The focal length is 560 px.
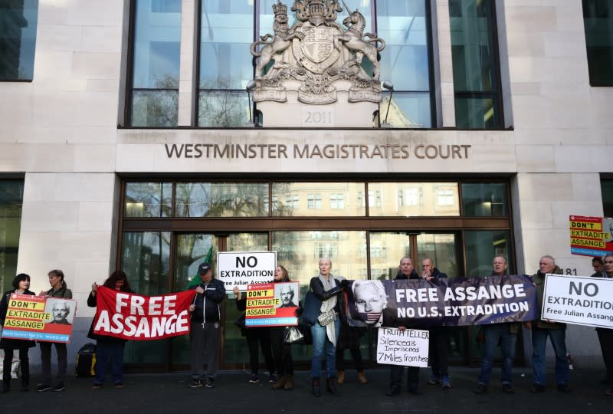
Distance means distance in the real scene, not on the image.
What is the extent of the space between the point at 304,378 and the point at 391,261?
11.0 feet

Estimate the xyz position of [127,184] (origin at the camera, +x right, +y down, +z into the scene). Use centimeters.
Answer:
(-405, -51, 1264)

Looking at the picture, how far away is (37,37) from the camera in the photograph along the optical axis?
12633 mm

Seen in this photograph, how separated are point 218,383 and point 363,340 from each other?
3472mm

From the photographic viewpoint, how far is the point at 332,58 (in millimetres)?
13117

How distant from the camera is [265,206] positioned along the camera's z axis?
1261cm

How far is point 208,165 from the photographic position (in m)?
12.3

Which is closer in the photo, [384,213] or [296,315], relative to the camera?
[296,315]

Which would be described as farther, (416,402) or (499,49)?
(499,49)

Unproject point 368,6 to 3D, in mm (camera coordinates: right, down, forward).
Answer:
(1570, -5039, 14039)

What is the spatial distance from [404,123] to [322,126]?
82.9 inches

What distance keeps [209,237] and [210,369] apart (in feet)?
11.6

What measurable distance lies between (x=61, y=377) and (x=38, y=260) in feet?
10.6

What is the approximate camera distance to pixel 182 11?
13398 mm

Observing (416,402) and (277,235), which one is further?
(277,235)

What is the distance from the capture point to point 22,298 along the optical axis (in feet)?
31.1

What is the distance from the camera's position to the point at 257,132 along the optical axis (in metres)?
12.5

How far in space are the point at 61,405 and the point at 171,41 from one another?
28.7 feet

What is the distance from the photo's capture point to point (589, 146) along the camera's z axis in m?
12.6

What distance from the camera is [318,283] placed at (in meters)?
8.95

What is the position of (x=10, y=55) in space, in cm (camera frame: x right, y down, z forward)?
(-692, -353, 1304)
